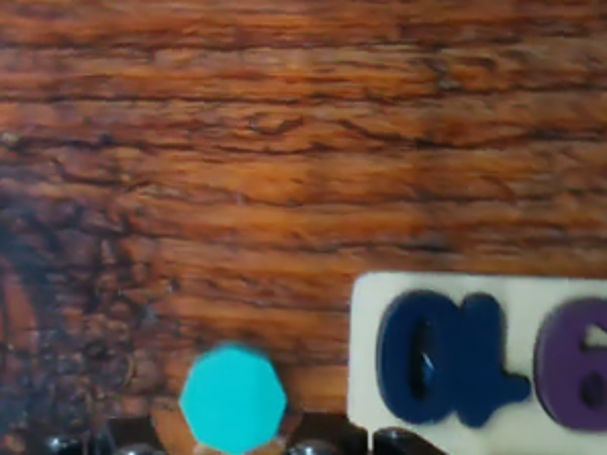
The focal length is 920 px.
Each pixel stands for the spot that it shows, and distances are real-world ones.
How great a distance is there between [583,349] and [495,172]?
0.224ft

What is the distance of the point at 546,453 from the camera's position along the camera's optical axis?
336 millimetres

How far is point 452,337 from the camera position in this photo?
327 mm

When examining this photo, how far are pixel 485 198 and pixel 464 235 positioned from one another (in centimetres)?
1.5

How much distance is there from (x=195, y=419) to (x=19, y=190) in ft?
0.342

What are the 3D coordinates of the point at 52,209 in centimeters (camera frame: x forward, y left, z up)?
(33.3, 9.2, 0.7)

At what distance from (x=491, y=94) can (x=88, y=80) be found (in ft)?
0.484

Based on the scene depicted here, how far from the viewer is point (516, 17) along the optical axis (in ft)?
1.113

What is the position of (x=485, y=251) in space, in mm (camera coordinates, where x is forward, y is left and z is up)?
(341, -66, -9)

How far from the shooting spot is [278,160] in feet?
1.105

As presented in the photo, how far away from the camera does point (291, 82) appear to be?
1.103ft

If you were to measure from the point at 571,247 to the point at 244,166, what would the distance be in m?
0.122

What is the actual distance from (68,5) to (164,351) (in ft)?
0.434

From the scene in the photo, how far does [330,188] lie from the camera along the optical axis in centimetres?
33.8

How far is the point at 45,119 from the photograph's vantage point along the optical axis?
33.2 cm

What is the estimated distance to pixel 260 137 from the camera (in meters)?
0.336

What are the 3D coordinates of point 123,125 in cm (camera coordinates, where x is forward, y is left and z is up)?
(33.4, 6.6, 3.7)

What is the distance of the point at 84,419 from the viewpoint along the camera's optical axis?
1.103 feet
